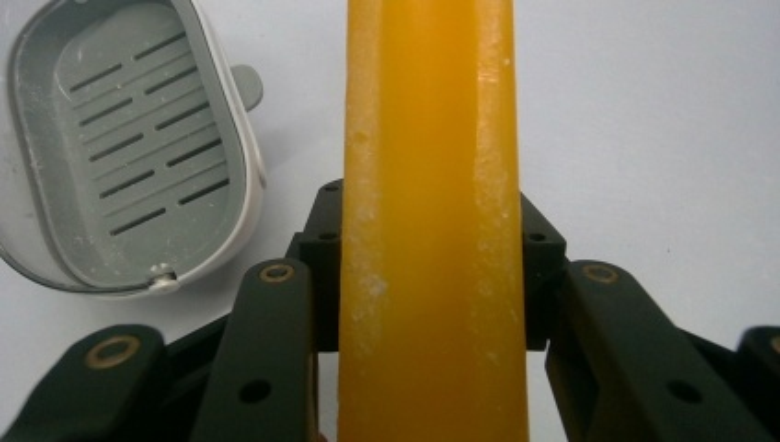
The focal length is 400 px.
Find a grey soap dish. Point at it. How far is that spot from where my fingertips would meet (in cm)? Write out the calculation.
Where the fingertips would meet: pixel (407, 203), depth ≈ 10.8 cm
Grey soap dish: pixel (127, 153), depth ≈ 16.0 cm
Ahead = object depth - fingertip depth = 16.0 - 10.8 = 5.2 cm
Right of the fingertips ≈ -11.0 cm
Down from the fingertips ≈ -2.3 cm
Straight-line distance = √(ahead² + right² + down²) = √(5.2² + (-11.0)² + (-2.3)²) = 12.4 cm
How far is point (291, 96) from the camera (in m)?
0.205
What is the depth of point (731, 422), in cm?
4.7
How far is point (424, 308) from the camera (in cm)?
7.2
